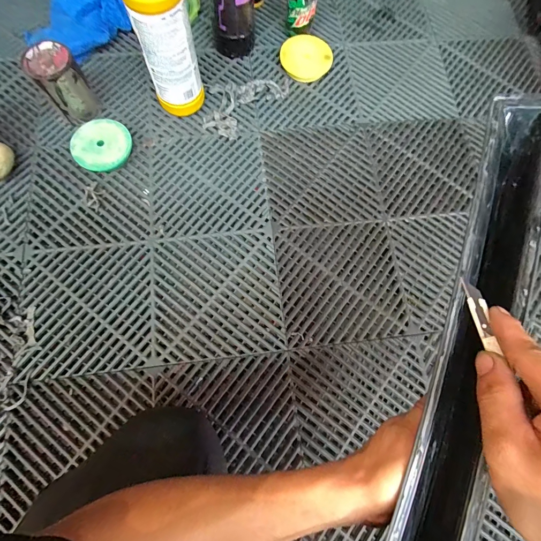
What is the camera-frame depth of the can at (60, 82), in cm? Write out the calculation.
Edges: (31, 45), (95, 116)
True size parallel to the image plane ≈ 16.4 cm
Size in the image = √((95 − 31)² + (116 − 45)²) = 96 px
Focal length ≈ 320 px
Distance = focal length × true size ÷ size in the image = 320 × 16.4 ÷ 96 = 54.7 cm
